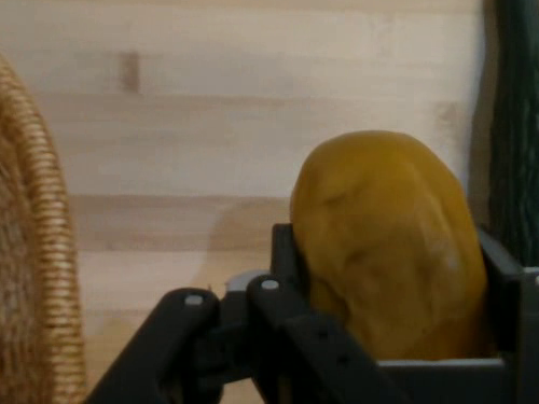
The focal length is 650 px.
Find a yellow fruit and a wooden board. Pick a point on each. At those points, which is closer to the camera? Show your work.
Yellow fruit: at (386, 237), depth ≈ 15.0 cm
Wooden board: at (188, 59), depth ≈ 29.6 cm
Compare the depths: 15.0 < 29.6
Closer to the camera: yellow fruit
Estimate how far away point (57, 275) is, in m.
0.20
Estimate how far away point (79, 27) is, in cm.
29.7
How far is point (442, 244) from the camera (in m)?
0.15
